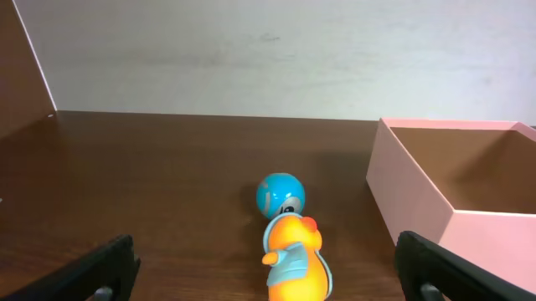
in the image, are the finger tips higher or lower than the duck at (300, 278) Higher.
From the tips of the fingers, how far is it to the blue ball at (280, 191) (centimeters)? 22.0 centimeters.
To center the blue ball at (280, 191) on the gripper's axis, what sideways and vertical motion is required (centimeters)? Right 1.3 centimeters, then down 10.8 centimeters.
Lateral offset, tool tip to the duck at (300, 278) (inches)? Right 1.0 inches.
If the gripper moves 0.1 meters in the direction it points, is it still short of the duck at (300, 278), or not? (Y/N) N.
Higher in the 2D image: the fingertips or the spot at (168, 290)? The fingertips.
